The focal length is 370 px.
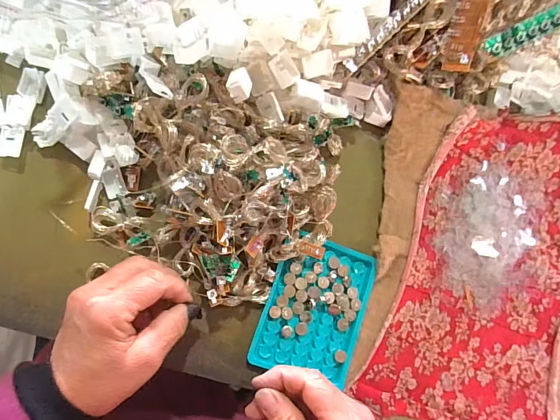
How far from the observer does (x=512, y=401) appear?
1.233ft

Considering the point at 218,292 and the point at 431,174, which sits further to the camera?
the point at 431,174

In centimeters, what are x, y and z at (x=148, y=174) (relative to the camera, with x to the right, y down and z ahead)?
(-12.3, -3.1, 33.7)

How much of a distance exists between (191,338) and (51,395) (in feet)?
0.41

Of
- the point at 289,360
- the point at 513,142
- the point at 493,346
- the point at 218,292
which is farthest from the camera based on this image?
the point at 513,142

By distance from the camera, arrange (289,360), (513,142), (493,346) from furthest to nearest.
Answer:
(513,142), (493,346), (289,360)

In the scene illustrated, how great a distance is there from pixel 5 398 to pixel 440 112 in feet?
1.43

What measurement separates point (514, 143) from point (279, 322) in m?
0.31

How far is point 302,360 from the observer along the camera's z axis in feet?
1.11

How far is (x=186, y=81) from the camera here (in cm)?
31.3

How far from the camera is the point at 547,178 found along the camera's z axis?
439 mm

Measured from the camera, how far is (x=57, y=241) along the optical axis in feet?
0.99

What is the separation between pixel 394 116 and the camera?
1.305ft

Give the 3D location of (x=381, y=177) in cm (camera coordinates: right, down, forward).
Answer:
(9.9, -3.0, 40.0)

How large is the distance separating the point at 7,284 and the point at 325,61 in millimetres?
329

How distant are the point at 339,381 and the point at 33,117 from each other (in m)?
0.36

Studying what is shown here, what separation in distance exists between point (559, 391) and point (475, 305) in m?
0.12

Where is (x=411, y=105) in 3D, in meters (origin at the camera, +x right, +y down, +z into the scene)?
(0.122, -0.096, 0.392)

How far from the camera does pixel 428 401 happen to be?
35.5cm

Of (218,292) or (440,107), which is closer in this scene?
(218,292)

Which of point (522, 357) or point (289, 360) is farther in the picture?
point (522, 357)

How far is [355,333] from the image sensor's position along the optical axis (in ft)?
1.15

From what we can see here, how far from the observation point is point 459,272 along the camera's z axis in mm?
391
